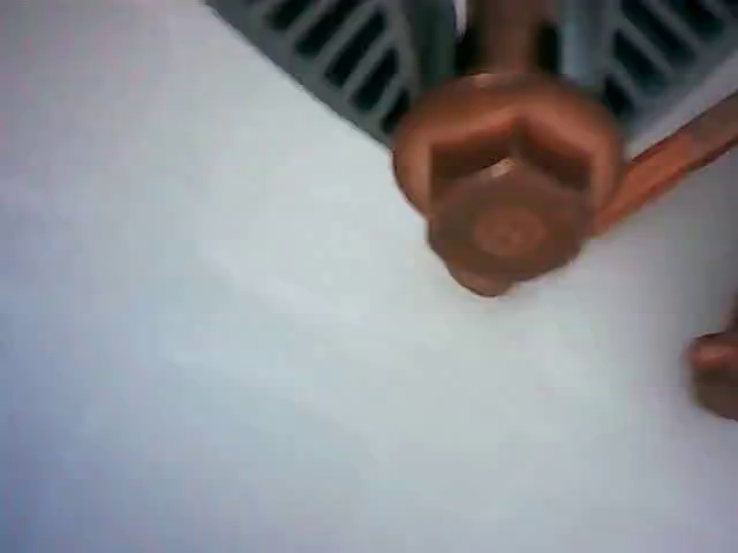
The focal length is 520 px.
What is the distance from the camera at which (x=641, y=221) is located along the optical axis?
7.79 inches

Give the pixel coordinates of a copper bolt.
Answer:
(504, 186)

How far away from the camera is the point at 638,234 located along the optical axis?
0.655ft

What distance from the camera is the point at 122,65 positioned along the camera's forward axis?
0.683ft

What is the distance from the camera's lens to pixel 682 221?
0.20 metres

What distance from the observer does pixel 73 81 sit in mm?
212

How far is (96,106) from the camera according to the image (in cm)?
21.4
